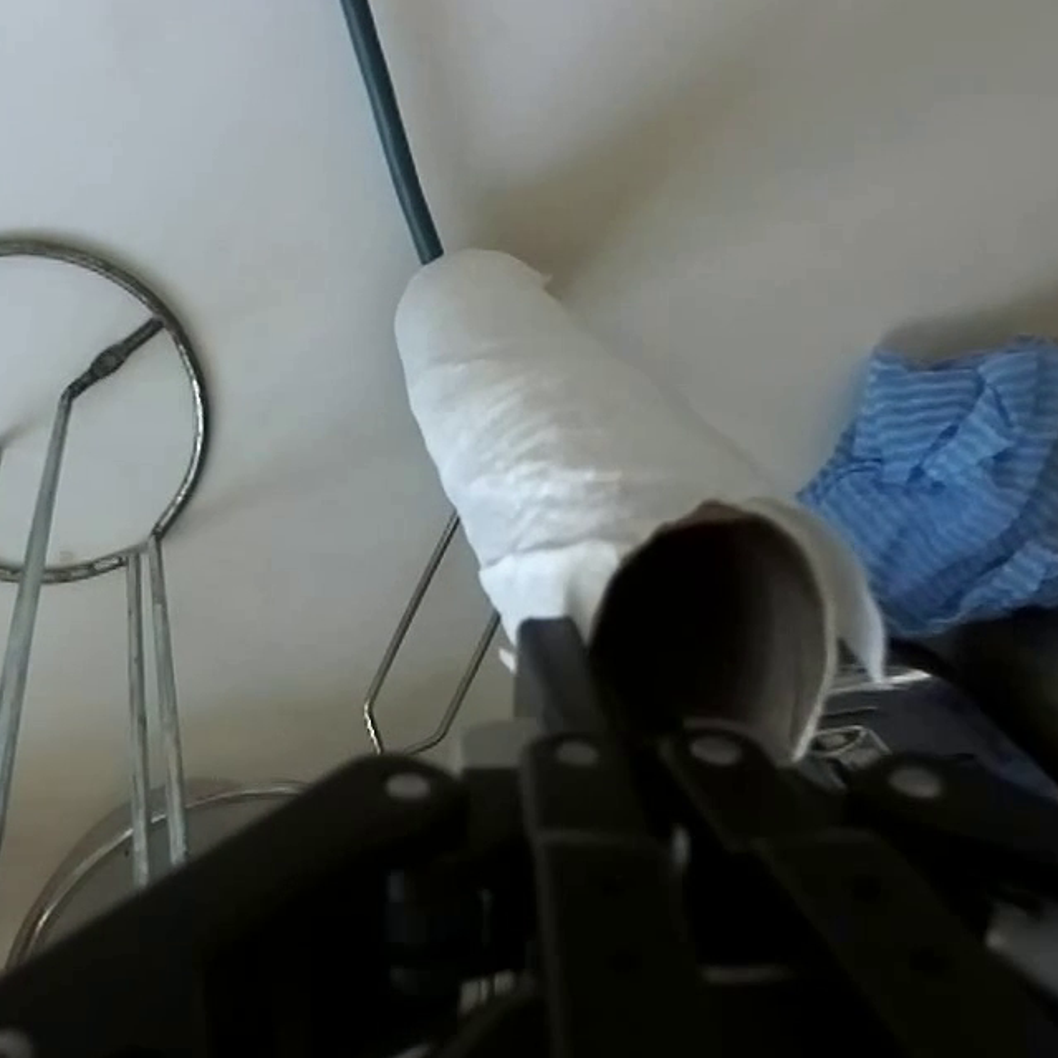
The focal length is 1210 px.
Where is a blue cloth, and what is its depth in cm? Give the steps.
Position in the image: (951, 489)
Opposite edges: (938, 364), (962, 621)
Apparent span = √((962 − 938)² + (621 − 364)²) = 258 px
True span ≈ 10.2 cm
Depth = focal length × true span / apparent span = 1210 × 10.2 / 258 = 47.8 cm
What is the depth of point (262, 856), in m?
0.11
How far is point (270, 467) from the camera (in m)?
0.45
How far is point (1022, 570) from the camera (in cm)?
45.9
